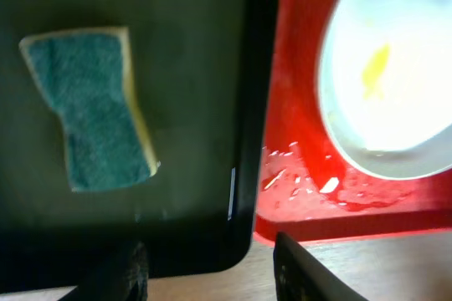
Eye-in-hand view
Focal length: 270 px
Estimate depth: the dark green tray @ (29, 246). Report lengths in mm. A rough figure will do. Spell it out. two hundred four millimetres
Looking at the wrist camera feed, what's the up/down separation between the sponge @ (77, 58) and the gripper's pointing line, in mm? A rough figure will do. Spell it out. fifty-three millimetres up
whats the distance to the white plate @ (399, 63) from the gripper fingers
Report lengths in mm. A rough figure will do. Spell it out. two hundred four millimetres
